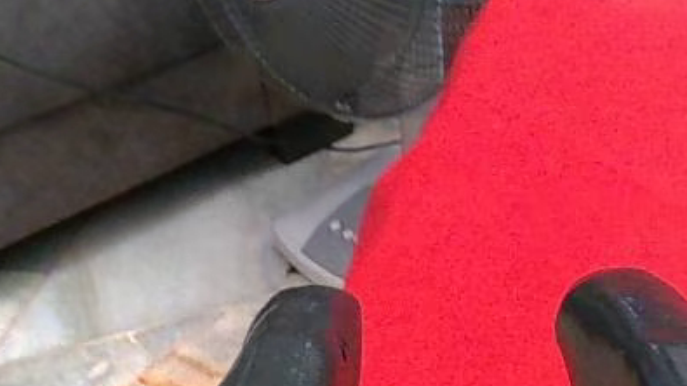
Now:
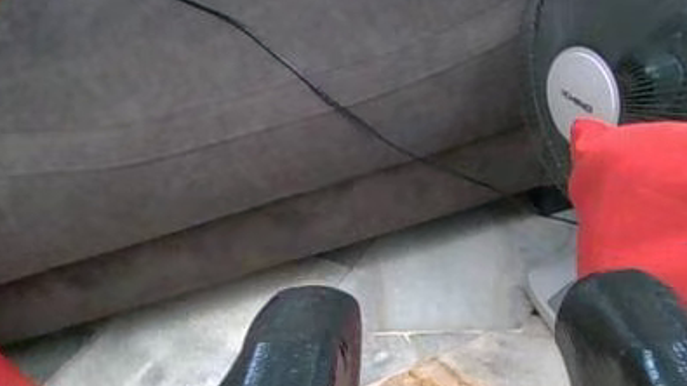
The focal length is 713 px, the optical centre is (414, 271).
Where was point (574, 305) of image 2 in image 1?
on the gripper
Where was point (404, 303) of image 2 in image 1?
[123, 298]
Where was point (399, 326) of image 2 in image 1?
[119, 326]
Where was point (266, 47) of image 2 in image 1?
out of view
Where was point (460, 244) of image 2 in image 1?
[188, 215]
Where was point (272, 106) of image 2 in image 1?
out of view
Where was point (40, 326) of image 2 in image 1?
out of view
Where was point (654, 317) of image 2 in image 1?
on the gripper
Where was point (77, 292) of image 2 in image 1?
out of view
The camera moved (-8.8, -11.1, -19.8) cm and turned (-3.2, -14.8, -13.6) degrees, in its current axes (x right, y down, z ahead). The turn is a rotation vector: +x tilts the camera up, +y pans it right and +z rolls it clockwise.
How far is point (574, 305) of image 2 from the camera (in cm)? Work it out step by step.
Match in image 1: it moves with the camera, so can't triangulate
Depth by eye ≈ 10.0 cm
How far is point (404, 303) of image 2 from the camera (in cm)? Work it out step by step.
Match in image 1: (123, 298)
Lens distortion: small
Without the rotation = (123, 298) rotated by (3.2, 14.8, 13.6) degrees = (326, 214)
Disparity in y = 214 - 303 = -89 px
Pixels from centre = 214 - 271 = -57 px
Depth = (focal length * move down - pixels from centre * move ahead) / disparity = (713 * (-11.1) - (-57) * (-19.8)) / (-89) = (-7914.3 - 1128.6) / (-89) = -9042.9 / (-89) = 101.6 cm
